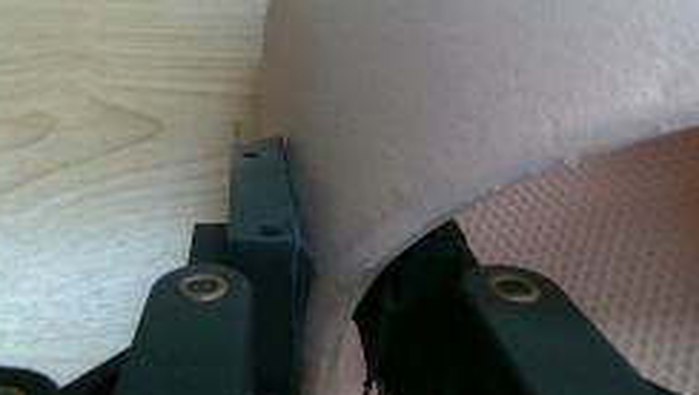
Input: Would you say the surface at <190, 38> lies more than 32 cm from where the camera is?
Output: No.
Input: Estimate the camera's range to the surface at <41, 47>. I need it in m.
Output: ~0.142 m.
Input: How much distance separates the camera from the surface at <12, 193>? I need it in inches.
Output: ~5.1 in.
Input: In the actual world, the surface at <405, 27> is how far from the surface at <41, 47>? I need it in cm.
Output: ~10.3 cm.
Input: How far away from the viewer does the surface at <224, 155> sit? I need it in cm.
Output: ~14.9 cm.
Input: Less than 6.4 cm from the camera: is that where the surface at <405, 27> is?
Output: No.
